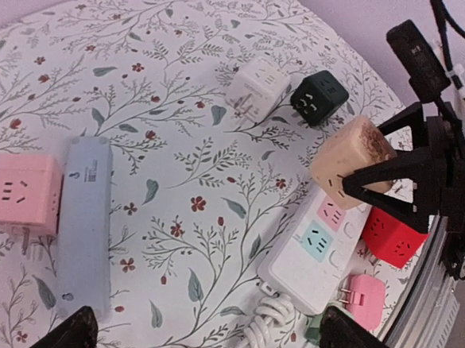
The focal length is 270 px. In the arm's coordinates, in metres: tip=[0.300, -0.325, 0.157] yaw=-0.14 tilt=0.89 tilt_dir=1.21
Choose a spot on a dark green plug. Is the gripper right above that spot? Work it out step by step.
Dark green plug: pixel (317, 98)
Spot straight below the gripper: (165, 311)
Gap right in the picture ≈ 0.178 m
Gap up in the picture ≈ 0.252 m
Picture right, in the arm's axes = (cos(yaw), sin(yaw)) = (cos(-0.14), sin(-0.14)) = (0.990, -0.140)
Picture up, in the arm's axes = (-sin(yaw), cos(yaw)) = (0.140, 0.990)
Move = gap right × picture right + gap up × picture up = 0.178 × (0.990, -0.140) + 0.252 × (0.140, 0.990) = (0.211, 0.225) m
Goal = tip + move = (0.300, -0.325) + (0.211, 0.225) = (0.511, -0.100) m
Length of the move = √(0.211² + 0.225²) = 0.308 m
Lined up (within 0.02 m)? 0.308 ≥ 0.02, so no
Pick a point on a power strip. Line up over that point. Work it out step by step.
Power strip: pixel (303, 268)
Spot straight below the gripper: (165, 311)
Gap right in the picture ≈ 0.127 m
Gap up in the picture ≈ 0.038 m
Picture right, in the arm's axes = (cos(yaw), sin(yaw)) = (cos(-0.14), sin(-0.14)) = (0.990, -0.140)
Picture up, in the arm's axes = (-sin(yaw), cos(yaw)) = (0.140, 0.990)
Move = gap right × picture right + gap up × picture up = 0.127 × (0.990, -0.140) + 0.038 × (0.140, 0.990) = (0.131, 0.020) m
Goal = tip + move = (0.300, -0.325) + (0.131, 0.020) = (0.431, -0.305) m
Length of the move = √(0.131² + 0.020²) = 0.133 m
Lined up before the move (within 0.02 m)? 0.133 ≥ 0.02, so no
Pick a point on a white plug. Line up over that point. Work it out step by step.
White plug: pixel (261, 85)
Spot straight below the gripper: (165, 311)
Gap right in the picture ≈ 0.085 m
Gap up in the picture ≈ 0.233 m
Picture right, in the arm's axes = (cos(yaw), sin(yaw)) = (cos(-0.14), sin(-0.14)) = (0.990, -0.140)
Picture up, in the arm's axes = (-sin(yaw), cos(yaw)) = (0.140, 0.990)
Move = gap right × picture right + gap up × picture up = 0.085 × (0.990, -0.140) + 0.233 × (0.140, 0.990) = (0.117, 0.219) m
Goal = tip + move = (0.300, -0.325) + (0.117, 0.219) = (0.417, -0.106) m
Length of the move = √(0.117² + 0.219²) = 0.248 m
Lined up before the move (within 0.02 m)? 0.248 ≥ 0.02, so no
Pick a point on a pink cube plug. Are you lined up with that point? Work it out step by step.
Pink cube plug: pixel (22, 200)
Spot straight below the gripper: (165, 311)
Gap right in the picture ≈ -0.124 m
Gap up in the picture ≈ 0.072 m
Picture right, in the arm's axes = (cos(yaw), sin(yaw)) = (cos(-0.14), sin(-0.14)) = (0.990, -0.140)
Picture up, in the arm's axes = (-sin(yaw), cos(yaw)) = (0.140, 0.990)
Move = gap right × picture right + gap up × picture up = -0.124 × (0.990, -0.140) + 0.072 × (0.140, 0.990) = (-0.113, 0.089) m
Goal = tip + move = (0.300, -0.325) + (-0.113, 0.089) = (0.187, -0.236) m
Length of the move = √((-0.113)² + 0.089²) = 0.144 m
Lined up (within 0.02 m)? 0.144 ≥ 0.02, so no
